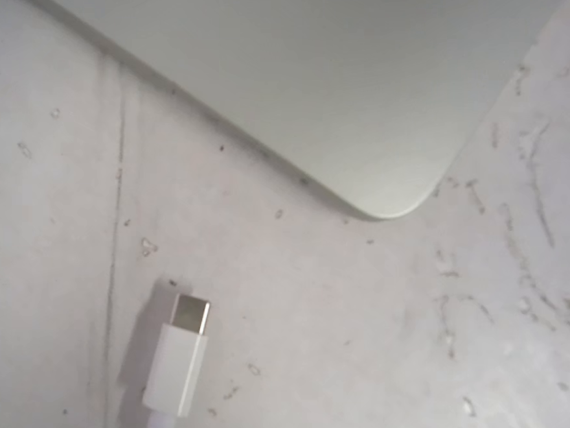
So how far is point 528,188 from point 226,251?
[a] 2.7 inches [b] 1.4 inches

a

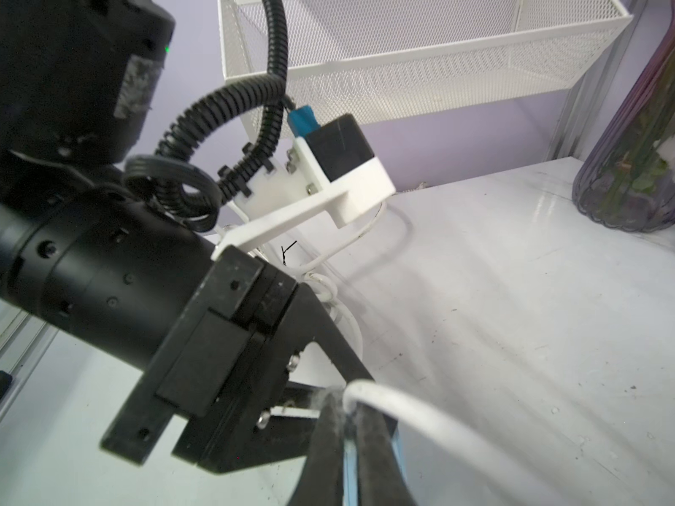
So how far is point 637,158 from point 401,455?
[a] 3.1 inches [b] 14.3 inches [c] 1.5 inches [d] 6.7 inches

b

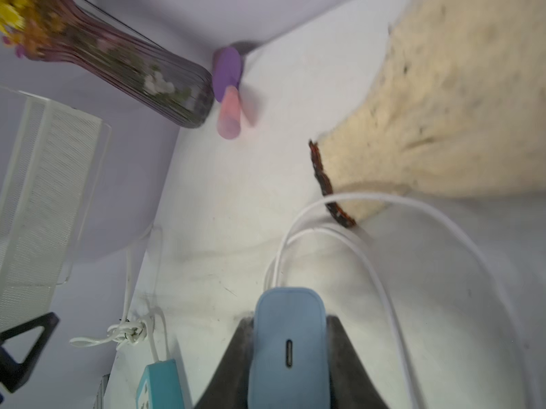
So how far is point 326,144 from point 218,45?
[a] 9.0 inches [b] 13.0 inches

b

